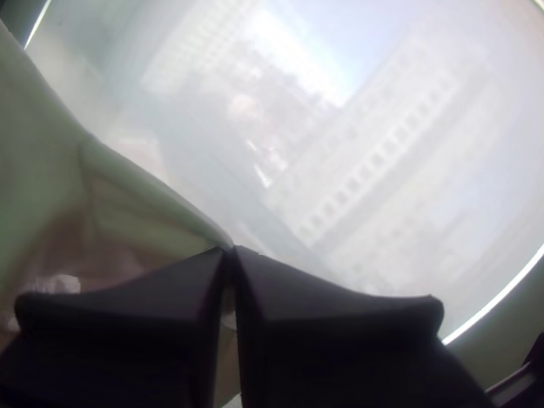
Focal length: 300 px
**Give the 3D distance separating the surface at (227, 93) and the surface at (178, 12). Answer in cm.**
Best guess: 29.9 cm.

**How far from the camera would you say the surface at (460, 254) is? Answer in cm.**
That's 67.2 cm.

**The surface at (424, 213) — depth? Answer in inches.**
Close to 27.0 in.

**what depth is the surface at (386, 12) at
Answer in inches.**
The surface at (386, 12) sits about 23.2 in away.

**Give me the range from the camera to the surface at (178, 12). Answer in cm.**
70.2 cm or so.

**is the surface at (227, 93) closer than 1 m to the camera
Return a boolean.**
True

